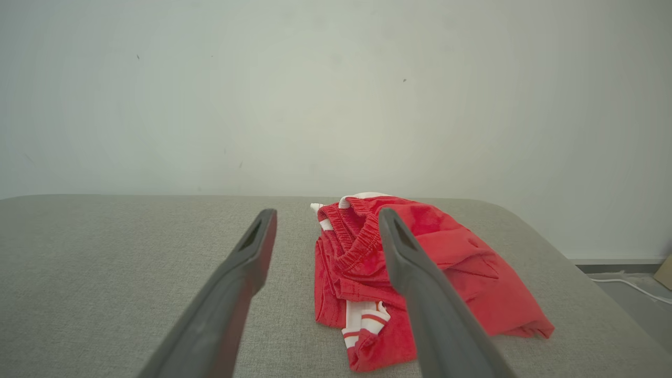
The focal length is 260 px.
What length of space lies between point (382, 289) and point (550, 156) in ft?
2.026

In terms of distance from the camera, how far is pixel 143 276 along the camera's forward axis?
0.274m

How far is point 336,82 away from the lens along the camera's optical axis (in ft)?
1.749

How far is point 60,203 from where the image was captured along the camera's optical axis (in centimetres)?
43.8

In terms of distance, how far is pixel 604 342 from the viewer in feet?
0.727

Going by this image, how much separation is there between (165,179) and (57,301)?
0.426 meters

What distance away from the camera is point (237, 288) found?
72mm

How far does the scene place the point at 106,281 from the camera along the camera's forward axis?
0.267 meters

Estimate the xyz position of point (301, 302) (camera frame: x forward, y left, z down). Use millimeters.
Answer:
(251, 33, 110)

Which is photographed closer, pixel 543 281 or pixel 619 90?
pixel 543 281

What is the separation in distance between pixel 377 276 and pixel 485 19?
54.4cm

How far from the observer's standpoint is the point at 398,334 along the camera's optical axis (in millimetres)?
207

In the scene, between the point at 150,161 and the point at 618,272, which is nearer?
the point at 150,161

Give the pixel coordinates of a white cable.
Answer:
(634, 286)

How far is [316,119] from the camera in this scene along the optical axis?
564 mm

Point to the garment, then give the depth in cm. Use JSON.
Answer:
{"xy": [462, 273], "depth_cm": 22.9}

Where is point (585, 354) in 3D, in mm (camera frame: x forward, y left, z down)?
(211, -216, 142)

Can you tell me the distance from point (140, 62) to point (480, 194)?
2.671ft

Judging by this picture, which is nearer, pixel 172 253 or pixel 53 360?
pixel 53 360

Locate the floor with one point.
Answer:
(653, 315)
